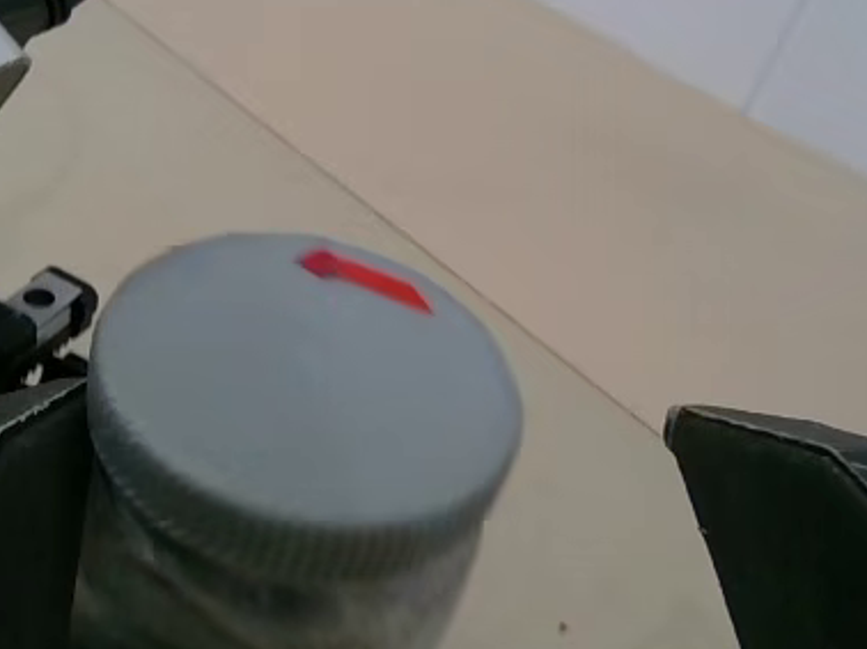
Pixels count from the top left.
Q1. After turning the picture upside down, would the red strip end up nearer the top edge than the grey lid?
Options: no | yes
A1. no

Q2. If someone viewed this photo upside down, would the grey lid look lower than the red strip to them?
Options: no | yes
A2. no

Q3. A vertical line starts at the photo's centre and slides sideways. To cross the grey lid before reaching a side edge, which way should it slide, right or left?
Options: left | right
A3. left

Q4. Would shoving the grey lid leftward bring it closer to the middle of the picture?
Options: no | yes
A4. no

